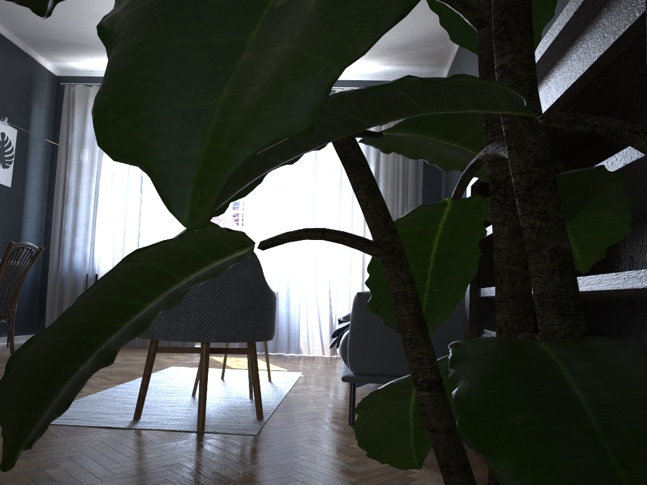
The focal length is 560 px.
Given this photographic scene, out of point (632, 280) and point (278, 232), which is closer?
point (632, 280)

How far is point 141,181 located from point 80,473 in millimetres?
4607

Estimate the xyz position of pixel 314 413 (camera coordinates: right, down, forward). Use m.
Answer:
(-0.04, 0.78, 2.69)

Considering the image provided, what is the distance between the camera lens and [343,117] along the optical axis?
227 millimetres

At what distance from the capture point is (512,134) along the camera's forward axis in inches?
9.7

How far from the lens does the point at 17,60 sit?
5.55m

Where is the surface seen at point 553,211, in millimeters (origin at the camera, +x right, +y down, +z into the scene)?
(97, -17, 235)

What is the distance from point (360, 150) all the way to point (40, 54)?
6574 mm

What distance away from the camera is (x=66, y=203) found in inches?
235

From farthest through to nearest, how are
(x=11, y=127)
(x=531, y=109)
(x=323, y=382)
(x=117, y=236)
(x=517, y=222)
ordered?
(x=117, y=236) → (x=11, y=127) → (x=323, y=382) → (x=517, y=222) → (x=531, y=109)

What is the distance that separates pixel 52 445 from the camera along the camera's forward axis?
1.97 m

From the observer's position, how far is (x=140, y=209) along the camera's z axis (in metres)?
5.86

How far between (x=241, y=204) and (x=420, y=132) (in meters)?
5.88

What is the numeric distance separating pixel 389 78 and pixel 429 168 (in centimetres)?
107

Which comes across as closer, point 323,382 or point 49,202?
point 323,382

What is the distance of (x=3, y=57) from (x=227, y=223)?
2.65m

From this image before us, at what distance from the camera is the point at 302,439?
2.18 m

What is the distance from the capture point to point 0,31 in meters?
5.26

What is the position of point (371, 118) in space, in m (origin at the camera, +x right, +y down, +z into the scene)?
(0.02, -0.05, 0.23)

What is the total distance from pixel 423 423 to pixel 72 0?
17.4ft

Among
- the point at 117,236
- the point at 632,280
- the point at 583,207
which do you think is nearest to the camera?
the point at 583,207

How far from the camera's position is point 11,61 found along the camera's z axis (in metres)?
5.46

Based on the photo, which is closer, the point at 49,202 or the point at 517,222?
the point at 517,222
